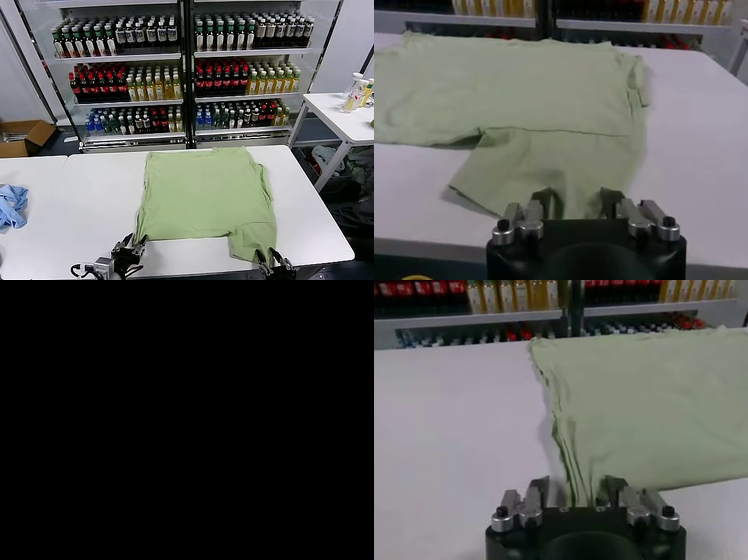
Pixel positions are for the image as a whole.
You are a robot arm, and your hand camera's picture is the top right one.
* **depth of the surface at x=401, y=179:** 22.9 cm
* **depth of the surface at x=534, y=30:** 125.8 cm
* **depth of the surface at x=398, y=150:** 26.0 cm
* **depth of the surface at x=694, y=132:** 30.0 cm
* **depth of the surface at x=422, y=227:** 19.1 cm
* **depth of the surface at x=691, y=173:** 24.3 cm
